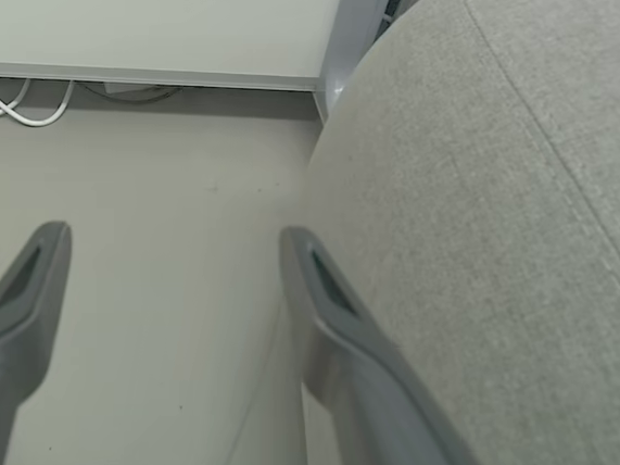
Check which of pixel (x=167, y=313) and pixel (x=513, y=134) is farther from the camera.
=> Pixel (x=167, y=313).
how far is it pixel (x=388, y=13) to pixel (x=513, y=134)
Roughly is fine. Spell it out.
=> Eighteen inches.
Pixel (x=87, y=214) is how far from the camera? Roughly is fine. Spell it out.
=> Twenty-two inches.
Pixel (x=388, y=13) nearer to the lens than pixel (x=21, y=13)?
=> Nope.
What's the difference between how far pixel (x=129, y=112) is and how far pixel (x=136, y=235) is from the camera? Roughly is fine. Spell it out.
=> Five inches.
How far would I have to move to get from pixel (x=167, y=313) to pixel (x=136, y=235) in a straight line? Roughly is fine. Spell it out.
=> Four inches.
